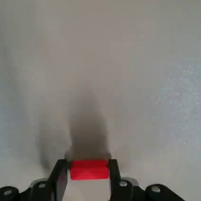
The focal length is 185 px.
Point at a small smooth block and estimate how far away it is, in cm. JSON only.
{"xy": [89, 170], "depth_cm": 15.1}
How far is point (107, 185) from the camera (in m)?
0.167
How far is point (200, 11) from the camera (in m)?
0.137
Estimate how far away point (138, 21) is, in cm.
13.8
